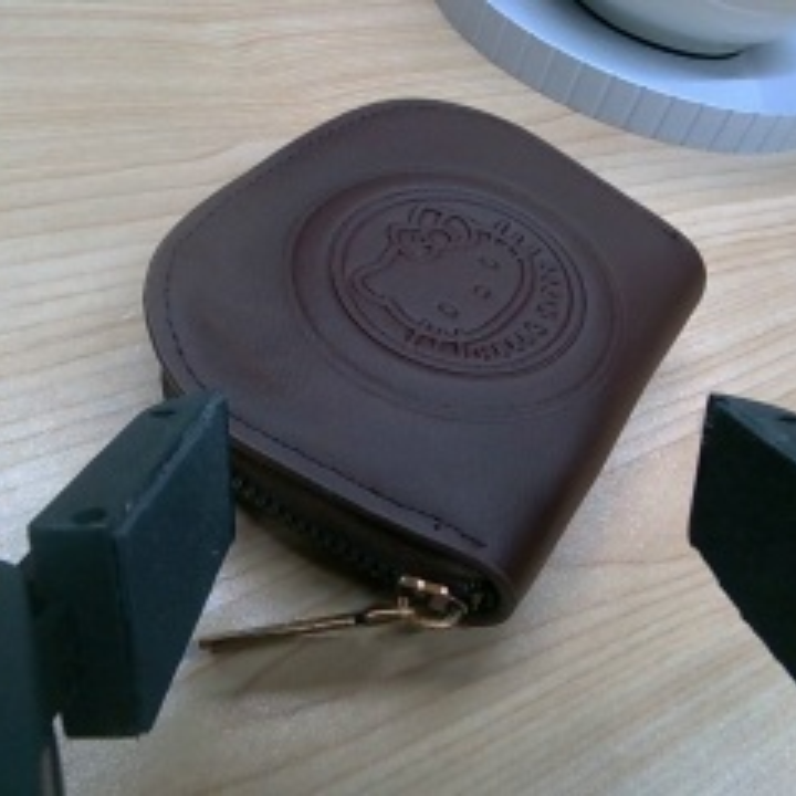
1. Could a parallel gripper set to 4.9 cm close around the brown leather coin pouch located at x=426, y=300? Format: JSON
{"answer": false}
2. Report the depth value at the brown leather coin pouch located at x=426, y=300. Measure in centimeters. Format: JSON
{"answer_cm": 13.2}
